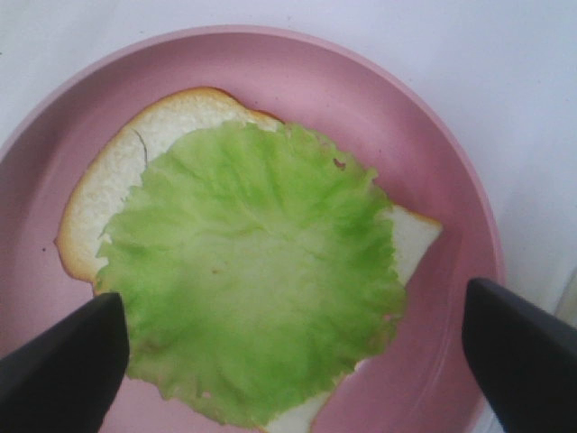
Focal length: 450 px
position of the lettuce wrt camera, x right, y down, z forward, units metres? Answer: (-0.015, 0.020, 0.175)
